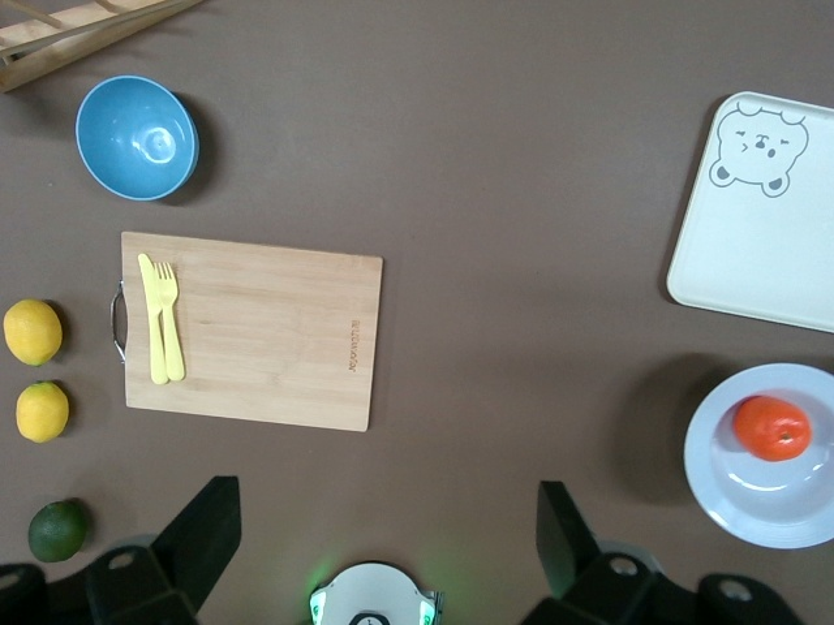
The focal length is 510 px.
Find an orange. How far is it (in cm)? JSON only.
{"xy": [773, 427], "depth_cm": 63.5}
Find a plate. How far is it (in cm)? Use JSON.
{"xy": [770, 501], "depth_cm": 72.0}
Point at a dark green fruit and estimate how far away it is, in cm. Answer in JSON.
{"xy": [57, 529], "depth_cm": 68.3}
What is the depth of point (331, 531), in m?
0.74
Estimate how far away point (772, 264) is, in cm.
65.4
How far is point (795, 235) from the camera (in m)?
0.65
